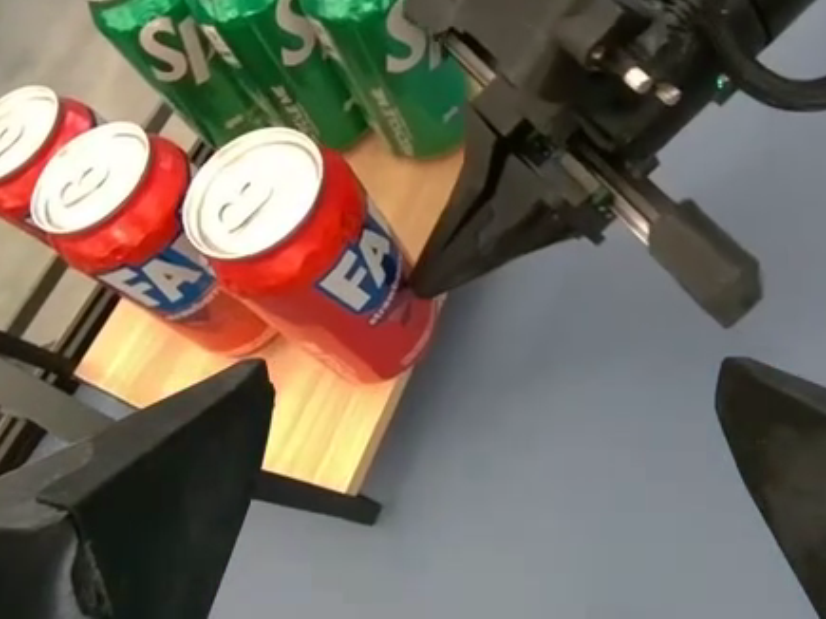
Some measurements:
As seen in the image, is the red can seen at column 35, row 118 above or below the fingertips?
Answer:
above
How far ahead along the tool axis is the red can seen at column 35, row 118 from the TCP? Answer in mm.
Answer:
183
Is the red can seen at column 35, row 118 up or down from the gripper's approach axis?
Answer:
up
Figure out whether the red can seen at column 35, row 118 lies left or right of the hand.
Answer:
left
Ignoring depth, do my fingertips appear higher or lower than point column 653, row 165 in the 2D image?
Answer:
lower
